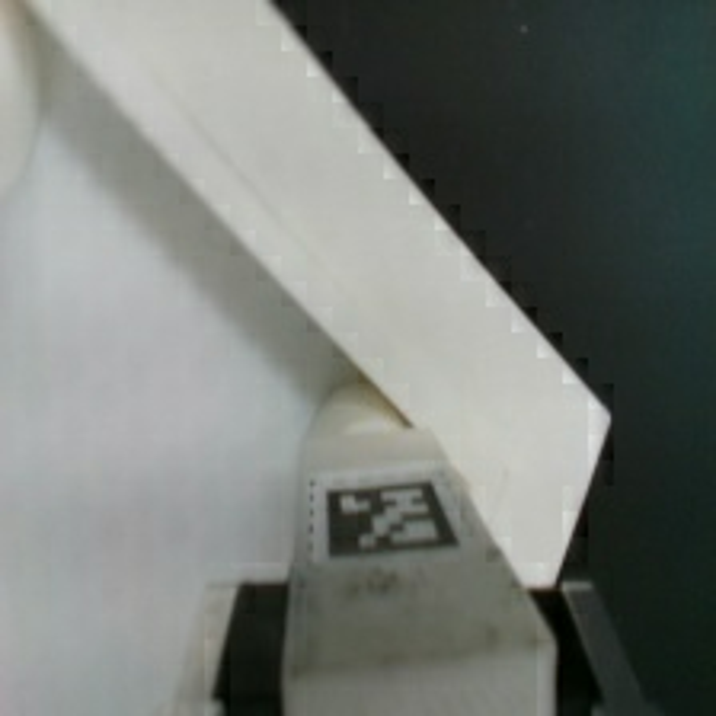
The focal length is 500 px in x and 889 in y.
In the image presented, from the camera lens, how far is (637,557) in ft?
0.554

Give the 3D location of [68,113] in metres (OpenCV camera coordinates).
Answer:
(-0.075, -0.034, 0.129)

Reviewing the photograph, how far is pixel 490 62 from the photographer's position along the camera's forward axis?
0.145 m

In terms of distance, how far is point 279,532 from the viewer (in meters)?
0.149

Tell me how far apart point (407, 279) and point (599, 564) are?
0.095m

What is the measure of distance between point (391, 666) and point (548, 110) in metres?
0.119

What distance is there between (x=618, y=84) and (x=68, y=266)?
15.8cm

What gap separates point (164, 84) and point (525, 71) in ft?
0.324

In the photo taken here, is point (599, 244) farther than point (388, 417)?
Yes

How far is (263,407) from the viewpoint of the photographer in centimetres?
14.4

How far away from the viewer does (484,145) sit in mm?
148

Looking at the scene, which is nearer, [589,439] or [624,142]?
[589,439]

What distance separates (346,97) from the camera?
14.1cm

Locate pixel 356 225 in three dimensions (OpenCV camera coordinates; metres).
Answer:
(-0.002, -0.017, 0.118)

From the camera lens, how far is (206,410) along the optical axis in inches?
5.60

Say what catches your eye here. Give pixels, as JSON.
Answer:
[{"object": "leg", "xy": [391, 513]}]

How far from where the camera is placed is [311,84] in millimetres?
113

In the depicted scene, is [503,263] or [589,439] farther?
[503,263]
